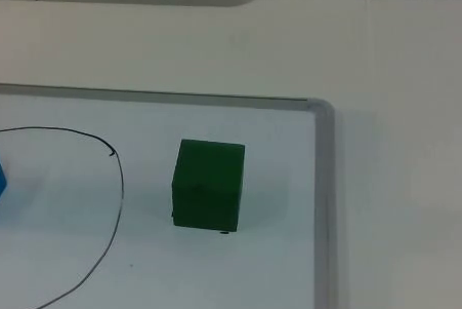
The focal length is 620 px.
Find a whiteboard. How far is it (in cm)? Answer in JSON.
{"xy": [219, 307], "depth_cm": 43.6}
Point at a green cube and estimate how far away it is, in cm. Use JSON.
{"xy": [208, 179], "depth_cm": 44.8}
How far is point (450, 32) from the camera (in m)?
0.643
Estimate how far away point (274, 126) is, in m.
0.559
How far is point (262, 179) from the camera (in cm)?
51.7
